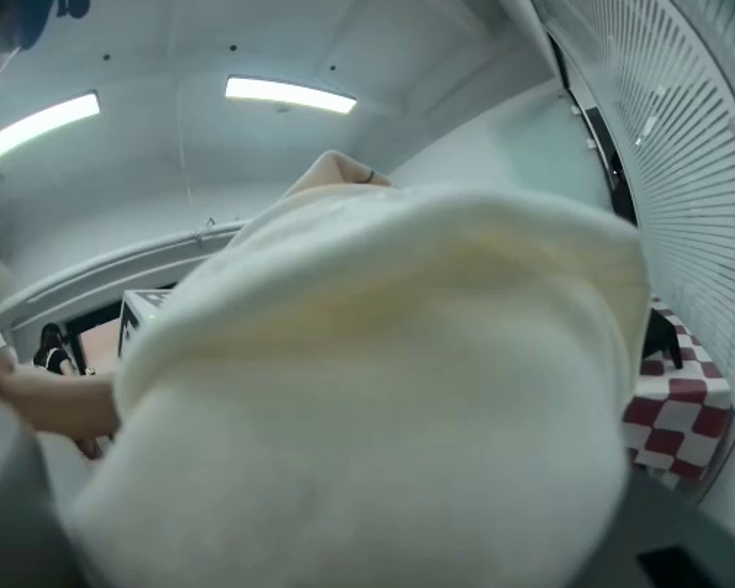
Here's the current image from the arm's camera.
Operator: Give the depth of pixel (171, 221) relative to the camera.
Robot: around 202.7 centimeters
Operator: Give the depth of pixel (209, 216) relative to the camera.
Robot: around 229.0 centimeters
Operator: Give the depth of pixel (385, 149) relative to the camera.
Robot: around 306.0 centimeters
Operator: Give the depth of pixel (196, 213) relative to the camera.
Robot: around 220.2 centimeters
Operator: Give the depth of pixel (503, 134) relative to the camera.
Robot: around 180.1 centimeters
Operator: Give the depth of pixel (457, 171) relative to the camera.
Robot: around 233.7 centimeters
